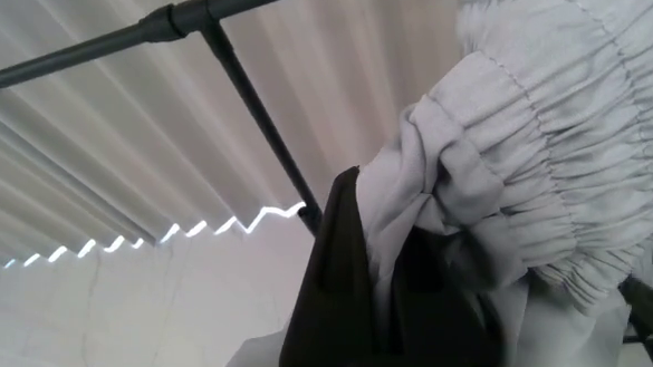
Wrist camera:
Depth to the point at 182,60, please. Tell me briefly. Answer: Around 110 centimeters.
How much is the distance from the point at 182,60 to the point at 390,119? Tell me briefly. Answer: About 69 centimeters apart.
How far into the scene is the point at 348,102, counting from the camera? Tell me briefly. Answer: 122 centimeters from the camera.
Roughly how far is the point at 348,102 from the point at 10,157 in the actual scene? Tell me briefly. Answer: Around 130 centimeters, point to point.
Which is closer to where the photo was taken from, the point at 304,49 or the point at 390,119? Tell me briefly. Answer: Should be the point at 304,49.
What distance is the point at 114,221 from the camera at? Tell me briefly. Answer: Estimated at 168 centimeters.
